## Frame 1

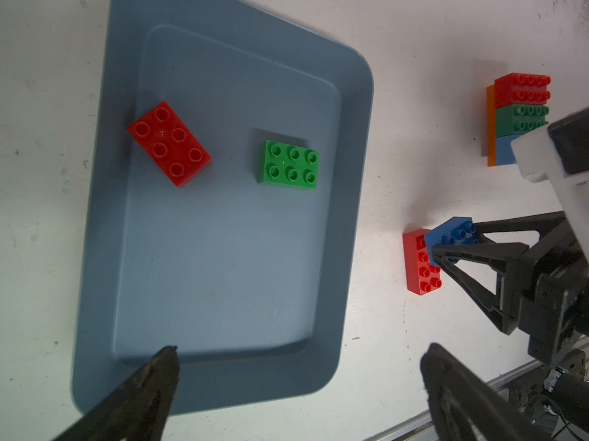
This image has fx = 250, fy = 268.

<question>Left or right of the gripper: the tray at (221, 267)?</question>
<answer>Left.</answer>
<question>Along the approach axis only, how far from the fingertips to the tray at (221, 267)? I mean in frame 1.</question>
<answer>0.110 m.</answer>
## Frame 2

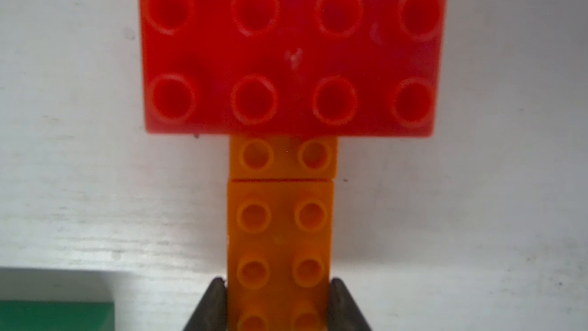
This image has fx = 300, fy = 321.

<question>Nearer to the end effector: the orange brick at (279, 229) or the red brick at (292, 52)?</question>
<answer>The orange brick.</answer>
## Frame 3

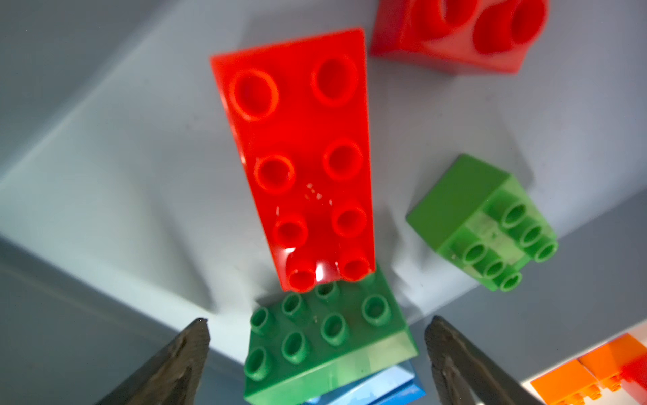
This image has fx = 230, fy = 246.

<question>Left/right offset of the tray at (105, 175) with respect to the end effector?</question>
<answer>Left by 0.065 m.</answer>
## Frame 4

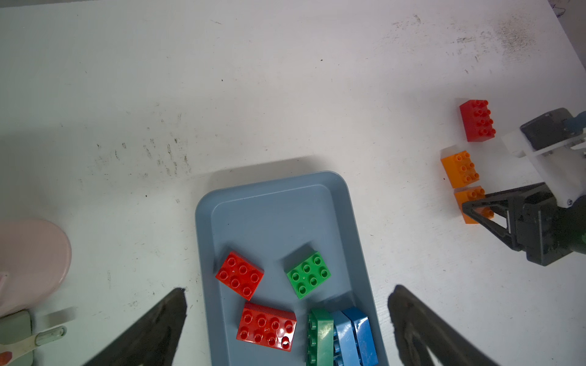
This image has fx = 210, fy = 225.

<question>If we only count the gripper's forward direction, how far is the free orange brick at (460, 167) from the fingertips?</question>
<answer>0.225 m.</answer>
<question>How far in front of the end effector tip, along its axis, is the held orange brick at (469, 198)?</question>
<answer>0.207 m.</answer>
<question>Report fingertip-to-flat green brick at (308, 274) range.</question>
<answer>0.167 m.</answer>
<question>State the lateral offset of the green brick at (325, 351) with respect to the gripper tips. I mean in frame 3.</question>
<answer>Right by 0.002 m.</answer>
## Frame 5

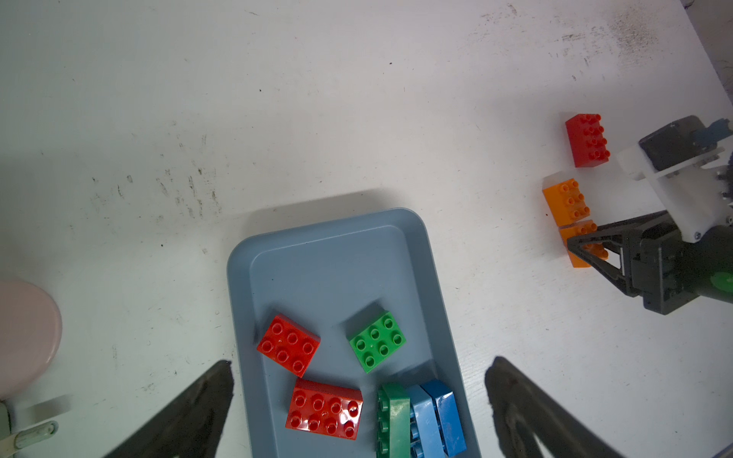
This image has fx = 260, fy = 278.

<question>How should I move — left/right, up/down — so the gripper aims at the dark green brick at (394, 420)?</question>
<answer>Right by 0.028 m and down by 0.156 m.</answer>
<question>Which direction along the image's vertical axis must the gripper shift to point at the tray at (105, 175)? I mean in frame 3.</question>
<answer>Up.</answer>
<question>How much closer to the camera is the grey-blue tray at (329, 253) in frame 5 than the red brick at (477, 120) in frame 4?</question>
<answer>0.069 m.</answer>
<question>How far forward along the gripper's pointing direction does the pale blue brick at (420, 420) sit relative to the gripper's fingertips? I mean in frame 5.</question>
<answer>0.069 m.</answer>
